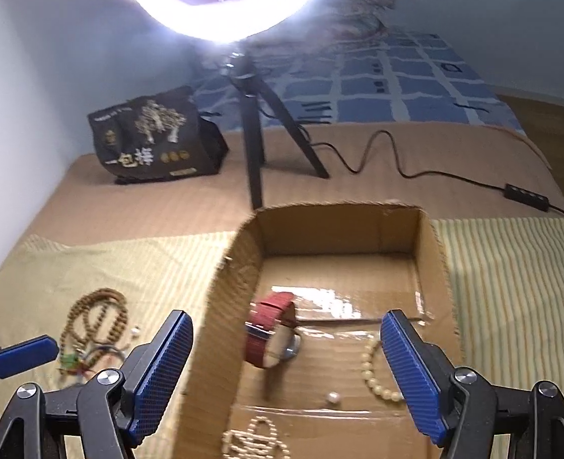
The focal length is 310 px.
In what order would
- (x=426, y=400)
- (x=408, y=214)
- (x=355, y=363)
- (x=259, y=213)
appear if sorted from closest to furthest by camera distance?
1. (x=426, y=400)
2. (x=355, y=363)
3. (x=408, y=214)
4. (x=259, y=213)

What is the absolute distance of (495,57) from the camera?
1.103 m

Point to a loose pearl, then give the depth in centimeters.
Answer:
[332, 397], 21.1 centimeters

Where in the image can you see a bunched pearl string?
(258, 449)

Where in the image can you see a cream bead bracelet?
(373, 383)

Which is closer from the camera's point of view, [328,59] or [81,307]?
[81,307]

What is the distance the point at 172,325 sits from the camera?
100 millimetres

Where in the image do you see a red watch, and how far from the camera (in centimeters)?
(268, 331), 20.6 centimeters

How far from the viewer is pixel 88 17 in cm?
57.1

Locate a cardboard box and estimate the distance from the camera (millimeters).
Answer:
(213, 326), 226 millimeters

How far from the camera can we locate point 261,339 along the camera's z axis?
0.207 meters

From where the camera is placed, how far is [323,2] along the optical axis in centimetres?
80.6

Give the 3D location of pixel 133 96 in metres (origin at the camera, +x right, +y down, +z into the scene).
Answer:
(-0.459, -0.409, 0.814)

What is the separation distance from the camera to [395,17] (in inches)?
44.73

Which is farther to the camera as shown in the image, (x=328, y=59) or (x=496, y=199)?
(x=328, y=59)

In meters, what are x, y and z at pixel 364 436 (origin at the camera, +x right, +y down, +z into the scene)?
(0.059, 0.150, 0.183)

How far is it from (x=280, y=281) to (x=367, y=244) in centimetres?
9.3

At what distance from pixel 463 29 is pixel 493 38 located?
17.4 cm

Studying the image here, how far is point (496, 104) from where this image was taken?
20.69 inches

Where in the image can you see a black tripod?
(253, 139)

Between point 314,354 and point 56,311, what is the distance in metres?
0.348

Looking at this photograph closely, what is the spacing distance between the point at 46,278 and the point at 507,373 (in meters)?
0.593

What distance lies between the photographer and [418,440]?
169mm
